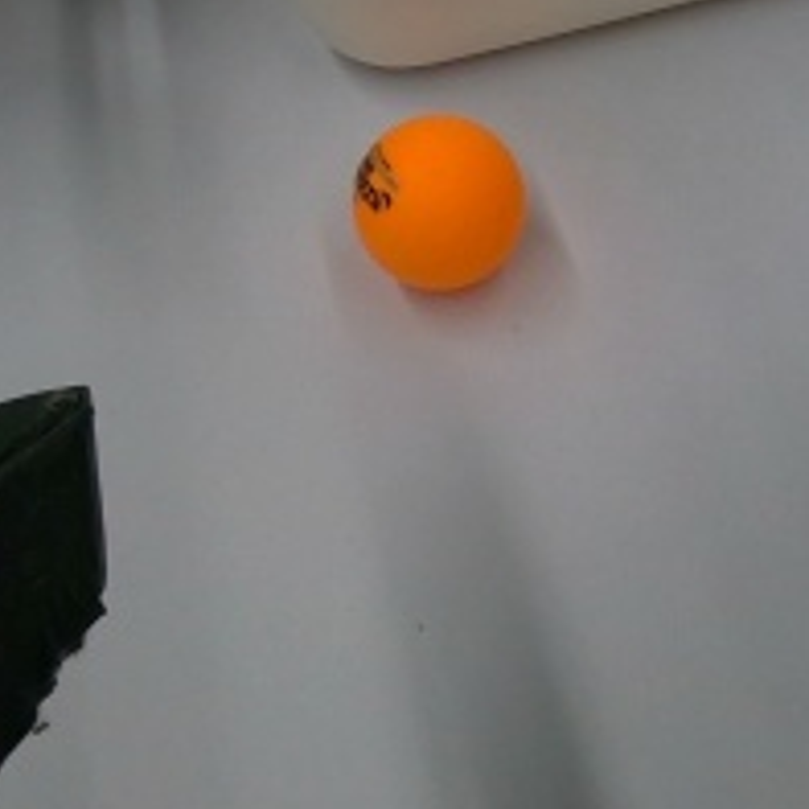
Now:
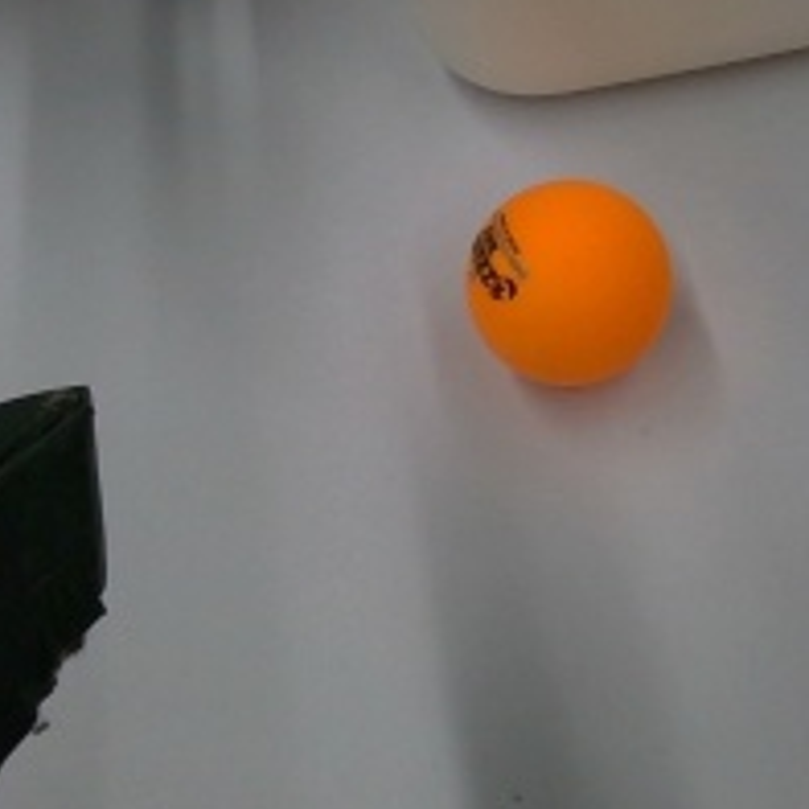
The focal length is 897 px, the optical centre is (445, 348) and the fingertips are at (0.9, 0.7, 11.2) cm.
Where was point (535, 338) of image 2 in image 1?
[411, 242]
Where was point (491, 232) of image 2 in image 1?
[369, 159]
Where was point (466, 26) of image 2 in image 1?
[340, 3]
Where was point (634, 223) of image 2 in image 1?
[492, 147]
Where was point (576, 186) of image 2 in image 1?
[441, 119]
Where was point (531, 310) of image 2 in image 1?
[405, 216]
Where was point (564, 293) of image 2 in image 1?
[432, 199]
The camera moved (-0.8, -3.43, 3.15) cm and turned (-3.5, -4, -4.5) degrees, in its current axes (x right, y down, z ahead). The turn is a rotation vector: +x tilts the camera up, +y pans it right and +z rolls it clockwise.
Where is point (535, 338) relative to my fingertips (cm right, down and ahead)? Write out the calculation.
In image 1: (411, 242)
Lens distortion: small
With the camera's turn undone = (411, 242) rotated by (3.5, 4, 4.5) degrees = (484, 186)
Disparity in y = 186 − 338 = -152 px
Pixels from centre = 186 − 348 = -162 px
Depth = (focal length × move down − pixels from centre × move ahead) / disparity = (897 × (-3.43) − (-162) × 3.15) / (-152) = (-3076.71 − (-510.3)) / (-152) = -2566.41 / (-152) = 16.9 cm
Right of the camera = (x − centre x) × depth / focal length = (535 − 445) × 16.9 / 897 = 1.7 cm
Down from the camera = (y − centre y) × depth / focal length = (338 − 348) × 16.9 / 897 = -0.2 cm
From the fingertips = (right, down, depth) − fingertips = (1.7, -0.2, 16.9) − (0.9, 0.7, 11.2) = (0.8, -0.9, 5.7) cm
Between the fingers? no
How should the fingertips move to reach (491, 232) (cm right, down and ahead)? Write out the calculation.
In image 1: (369, 159)
Lens distortion: small
With the camera's turn undone = (369, 159) rotated by (3.5, 4, 4.5) degrees = (448, 99)
Disparity in y = 99 − 232 = -133 px
Pixels from centre = 99 − 348 = -249 px
Depth = (focal length × move down − pixels from centre × move ahead) / disparity = (897 × (-3.43) − (-249) × 3.15) / (-133) = (-3076.71 − (-784.35)) / (-133) = -2292.36 / (-133) = 17.2 cm
Right of the camera = (x − centre x) × depth / focal length = (491 − 445) × 17.2 / 897 = 0.9 cm
Down from the camera = (y − centre y) × depth / focal length = (232 − 348) × 17.2 / 897 = -2.2 cm
From the fingertips = (right, down, depth) − fingertips = (0.9, -2.2, 17.2) − (0.9, 0.7, 11.2) = (0.0, -2.9, 6.0) cm
Between the fingers? no
